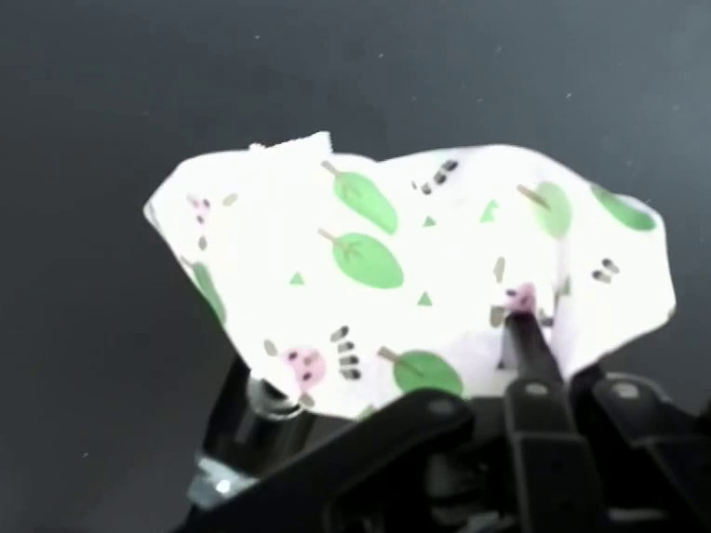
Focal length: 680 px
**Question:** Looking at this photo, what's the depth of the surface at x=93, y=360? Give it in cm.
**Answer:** The camera is 40.6 cm from the surface at x=93, y=360.

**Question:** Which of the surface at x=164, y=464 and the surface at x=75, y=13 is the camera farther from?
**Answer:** It's the surface at x=164, y=464.

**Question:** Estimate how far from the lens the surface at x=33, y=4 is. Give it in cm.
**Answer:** It's about 35.1 cm away.

